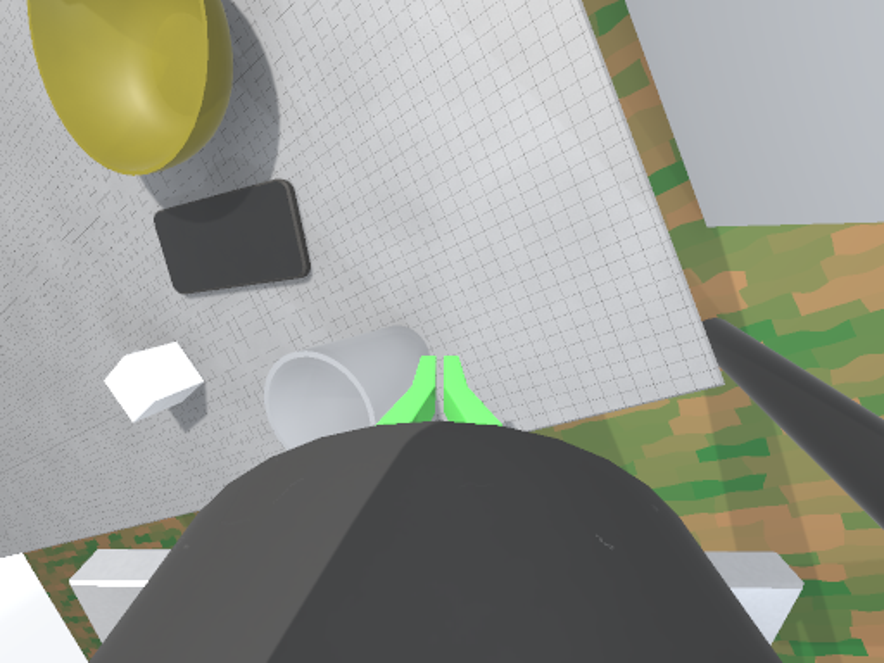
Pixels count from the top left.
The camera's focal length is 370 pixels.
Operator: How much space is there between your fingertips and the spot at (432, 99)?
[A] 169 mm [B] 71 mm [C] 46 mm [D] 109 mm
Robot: A
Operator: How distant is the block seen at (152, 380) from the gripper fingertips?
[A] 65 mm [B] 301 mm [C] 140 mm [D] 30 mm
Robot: B
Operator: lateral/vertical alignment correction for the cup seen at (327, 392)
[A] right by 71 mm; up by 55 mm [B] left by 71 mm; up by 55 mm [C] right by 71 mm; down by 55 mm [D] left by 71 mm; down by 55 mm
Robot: D
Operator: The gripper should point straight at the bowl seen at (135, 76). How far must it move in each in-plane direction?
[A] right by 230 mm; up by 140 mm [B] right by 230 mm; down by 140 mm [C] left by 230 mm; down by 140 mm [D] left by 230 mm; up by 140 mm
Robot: D
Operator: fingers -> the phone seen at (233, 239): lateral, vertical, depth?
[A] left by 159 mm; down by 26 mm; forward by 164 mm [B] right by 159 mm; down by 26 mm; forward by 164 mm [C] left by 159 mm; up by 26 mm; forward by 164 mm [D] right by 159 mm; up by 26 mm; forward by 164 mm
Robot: C
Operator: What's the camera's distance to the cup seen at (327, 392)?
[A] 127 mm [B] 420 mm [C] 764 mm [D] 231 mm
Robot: D
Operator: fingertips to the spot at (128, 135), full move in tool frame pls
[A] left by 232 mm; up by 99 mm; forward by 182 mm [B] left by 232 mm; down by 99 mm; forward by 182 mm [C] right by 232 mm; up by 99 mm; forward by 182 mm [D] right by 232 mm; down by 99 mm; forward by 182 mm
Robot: A
